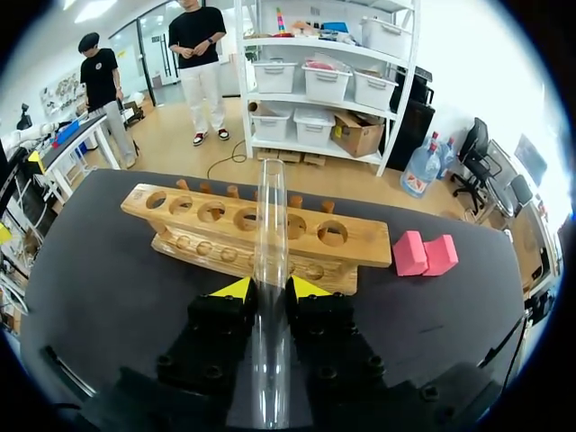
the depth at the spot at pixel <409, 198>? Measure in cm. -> About 130.5 centimetres
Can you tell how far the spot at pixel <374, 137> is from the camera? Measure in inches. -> About 49.5 inches
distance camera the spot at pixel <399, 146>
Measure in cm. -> About 134.0 centimetres
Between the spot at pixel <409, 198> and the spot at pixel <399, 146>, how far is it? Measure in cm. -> About 46.2 centimetres
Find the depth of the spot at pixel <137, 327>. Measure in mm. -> About 139 millimetres
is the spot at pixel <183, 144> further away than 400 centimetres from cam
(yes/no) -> No
